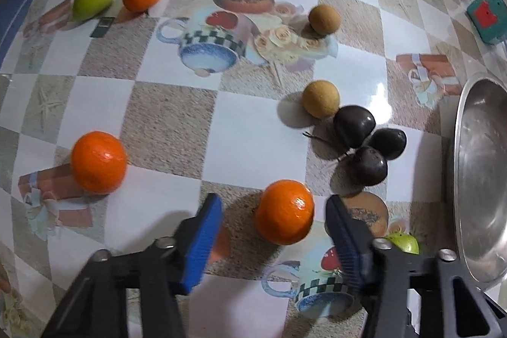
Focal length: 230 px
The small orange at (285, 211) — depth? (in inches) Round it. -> The small orange at (285, 211) sits 4 in from the camera.
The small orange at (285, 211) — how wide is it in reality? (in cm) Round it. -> The true width of the small orange at (285, 211) is 3 cm.
